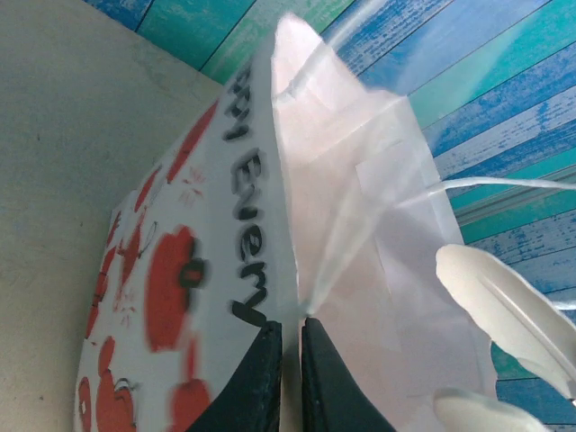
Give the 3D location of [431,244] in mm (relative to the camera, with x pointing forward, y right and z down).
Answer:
(207, 84, 16)

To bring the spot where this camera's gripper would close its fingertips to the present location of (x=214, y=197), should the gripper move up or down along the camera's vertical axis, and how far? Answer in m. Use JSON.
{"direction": "up", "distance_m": 0.041}

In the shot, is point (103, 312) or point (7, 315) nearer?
point (103, 312)

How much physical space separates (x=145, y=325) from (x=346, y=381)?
0.455 ft

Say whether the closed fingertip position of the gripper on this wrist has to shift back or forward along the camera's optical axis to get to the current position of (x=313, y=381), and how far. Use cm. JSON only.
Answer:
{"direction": "back", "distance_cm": 2.9}

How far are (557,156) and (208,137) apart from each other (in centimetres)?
83.6

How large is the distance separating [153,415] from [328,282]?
0.454 feet

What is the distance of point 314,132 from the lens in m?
0.243

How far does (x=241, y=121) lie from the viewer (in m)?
0.142

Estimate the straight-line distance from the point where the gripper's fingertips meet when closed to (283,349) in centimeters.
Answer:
0.4

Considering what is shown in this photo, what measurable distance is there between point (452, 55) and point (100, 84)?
0.477m

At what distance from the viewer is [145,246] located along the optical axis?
0.635 feet

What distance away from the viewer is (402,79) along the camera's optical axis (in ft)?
1.809

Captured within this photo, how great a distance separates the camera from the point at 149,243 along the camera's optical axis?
18.8cm

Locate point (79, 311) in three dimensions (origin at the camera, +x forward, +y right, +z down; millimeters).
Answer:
(289, -174, 79)

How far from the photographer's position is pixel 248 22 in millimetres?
458

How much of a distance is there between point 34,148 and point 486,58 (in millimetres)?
592

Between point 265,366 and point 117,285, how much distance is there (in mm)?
186

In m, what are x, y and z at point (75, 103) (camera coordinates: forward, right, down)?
(0.351, -0.217, -0.114)

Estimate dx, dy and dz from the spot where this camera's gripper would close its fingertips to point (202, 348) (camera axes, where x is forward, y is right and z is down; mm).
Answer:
(35, -33, 16)

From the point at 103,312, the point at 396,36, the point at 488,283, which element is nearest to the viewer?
the point at 488,283

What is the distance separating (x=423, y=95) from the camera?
58.3cm

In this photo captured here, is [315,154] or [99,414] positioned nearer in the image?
[99,414]

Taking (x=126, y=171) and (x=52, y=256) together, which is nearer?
(x=52, y=256)

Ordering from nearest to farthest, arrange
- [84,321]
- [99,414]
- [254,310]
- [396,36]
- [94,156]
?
1. [254,310]
2. [99,414]
3. [84,321]
4. [94,156]
5. [396,36]

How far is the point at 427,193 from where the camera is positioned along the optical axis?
217 millimetres

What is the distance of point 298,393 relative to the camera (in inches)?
3.50
